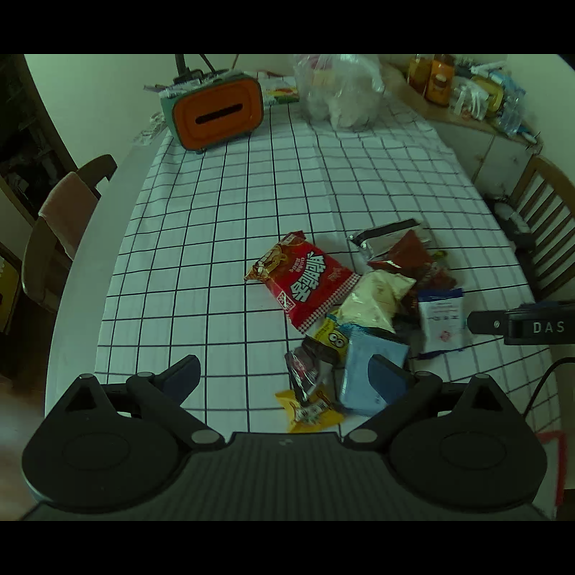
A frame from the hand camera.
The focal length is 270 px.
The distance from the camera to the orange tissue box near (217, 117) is 43.9cm.
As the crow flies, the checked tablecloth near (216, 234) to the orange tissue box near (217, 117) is 26.9cm.
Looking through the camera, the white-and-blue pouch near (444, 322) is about 26.9cm away.
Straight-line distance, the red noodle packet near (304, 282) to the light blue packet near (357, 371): 11.4cm.
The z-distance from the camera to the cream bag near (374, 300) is 25.8cm.
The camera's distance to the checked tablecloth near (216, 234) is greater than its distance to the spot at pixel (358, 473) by 33.6cm.
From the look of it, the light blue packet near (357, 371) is 25.3cm from the camera.
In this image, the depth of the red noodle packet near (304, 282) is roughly 30.2cm.
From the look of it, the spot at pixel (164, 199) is 42.8cm from the camera.
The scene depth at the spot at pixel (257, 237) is 37.6cm.
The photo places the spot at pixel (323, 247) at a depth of 36.2cm.
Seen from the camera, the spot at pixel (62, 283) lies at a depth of 49.0cm.
